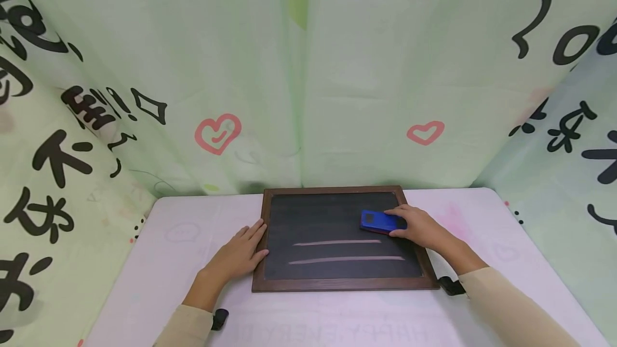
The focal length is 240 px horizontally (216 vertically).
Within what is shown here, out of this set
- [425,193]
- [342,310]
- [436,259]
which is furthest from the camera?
[425,193]

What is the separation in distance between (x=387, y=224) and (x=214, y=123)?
486 mm

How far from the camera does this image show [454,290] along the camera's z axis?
0.441 meters

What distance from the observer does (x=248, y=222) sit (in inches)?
25.29

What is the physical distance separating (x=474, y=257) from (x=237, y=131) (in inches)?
22.66

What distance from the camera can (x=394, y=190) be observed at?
0.666 metres

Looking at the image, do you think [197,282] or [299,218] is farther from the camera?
[299,218]

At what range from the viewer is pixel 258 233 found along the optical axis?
22.47 inches

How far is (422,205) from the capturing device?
2.178 ft

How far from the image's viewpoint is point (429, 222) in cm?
49.6

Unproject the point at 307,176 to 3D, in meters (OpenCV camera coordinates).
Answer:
(0.019, 0.010, 0.670)

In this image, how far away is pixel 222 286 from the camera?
17.39 inches

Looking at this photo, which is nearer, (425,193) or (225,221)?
(225,221)

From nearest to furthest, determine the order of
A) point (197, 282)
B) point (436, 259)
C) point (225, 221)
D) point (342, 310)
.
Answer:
point (197, 282) → point (342, 310) → point (436, 259) → point (225, 221)

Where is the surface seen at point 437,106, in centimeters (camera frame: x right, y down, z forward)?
(29.8, -16.0, 51.1)

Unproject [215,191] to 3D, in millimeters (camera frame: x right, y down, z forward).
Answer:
(-255, 60, 706)

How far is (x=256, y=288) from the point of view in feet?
1.693

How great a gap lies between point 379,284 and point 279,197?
1.104 feet

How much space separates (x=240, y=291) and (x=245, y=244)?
0.109 metres

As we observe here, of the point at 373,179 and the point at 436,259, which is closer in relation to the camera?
the point at 436,259

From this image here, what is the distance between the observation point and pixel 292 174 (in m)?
0.674

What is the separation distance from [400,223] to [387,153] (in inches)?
7.85

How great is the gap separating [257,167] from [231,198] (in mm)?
129
